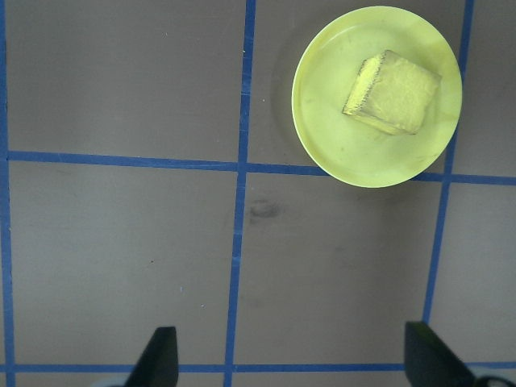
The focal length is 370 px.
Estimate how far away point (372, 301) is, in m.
0.447
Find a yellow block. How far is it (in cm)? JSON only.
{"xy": [393, 91], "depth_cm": 34.3}
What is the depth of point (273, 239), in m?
0.421
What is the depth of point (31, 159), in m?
0.380
